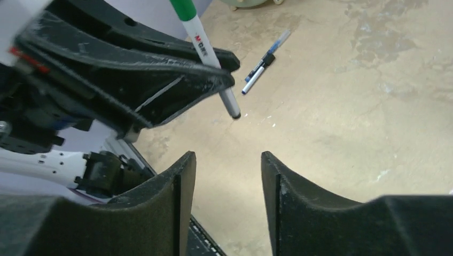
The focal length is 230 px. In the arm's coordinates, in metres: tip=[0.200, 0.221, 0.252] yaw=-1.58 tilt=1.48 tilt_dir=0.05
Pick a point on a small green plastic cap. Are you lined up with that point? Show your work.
Small green plastic cap: at (186, 15)
Spot straight below the gripper: (326, 218)
Error right in the image ≈ 0.016 m (measured parallel to the ground, though from here the point appears left of the landing spot)
Error up in the image ≈ 0.053 m
Image right, in the arm's axes = (cos(yaw), sin(yaw)) = (cos(-1.58), sin(-1.58)) = (-0.009, -1.000)
Image up, in the arm's axes = (-sin(yaw), cos(yaw)) = (1.000, -0.009)
Move = error right * image right + error up * image up = 0.016 * (-0.009, -1.000) + 0.053 * (1.000, -0.009) = (0.053, -0.016) m
Goal = tip + move = (0.200, 0.221) + (0.053, -0.016) = (0.253, 0.205) m
Distance to move = sqrt(0.053^2 + (-0.016)^2) = 0.055 m
Lined up (within 0.02 m)? 0.055 >= 0.02, so no
